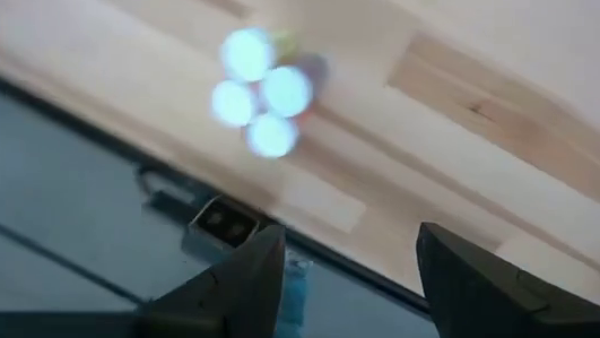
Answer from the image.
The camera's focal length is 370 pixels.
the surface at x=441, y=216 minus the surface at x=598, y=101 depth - 0.065 m
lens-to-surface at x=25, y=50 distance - 0.318 m
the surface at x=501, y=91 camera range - 0.231 m
